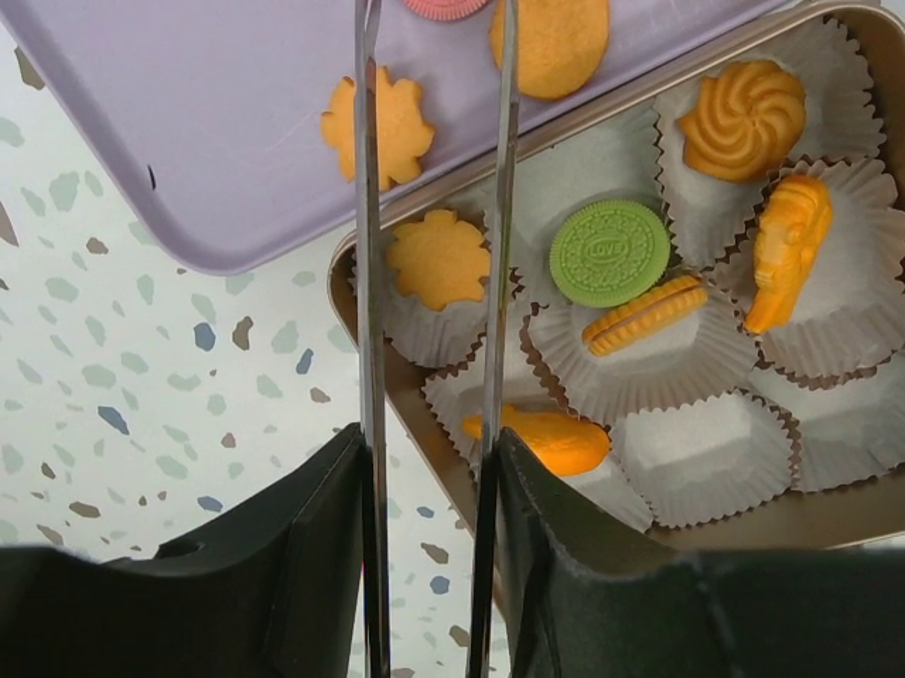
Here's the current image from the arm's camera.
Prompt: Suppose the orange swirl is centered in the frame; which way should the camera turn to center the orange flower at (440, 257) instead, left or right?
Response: Left

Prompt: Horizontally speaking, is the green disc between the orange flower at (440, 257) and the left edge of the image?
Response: No

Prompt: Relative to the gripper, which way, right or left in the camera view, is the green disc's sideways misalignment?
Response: Right

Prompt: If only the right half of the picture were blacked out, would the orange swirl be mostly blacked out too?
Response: Yes

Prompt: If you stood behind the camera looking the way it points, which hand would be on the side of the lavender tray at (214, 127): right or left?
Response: Left

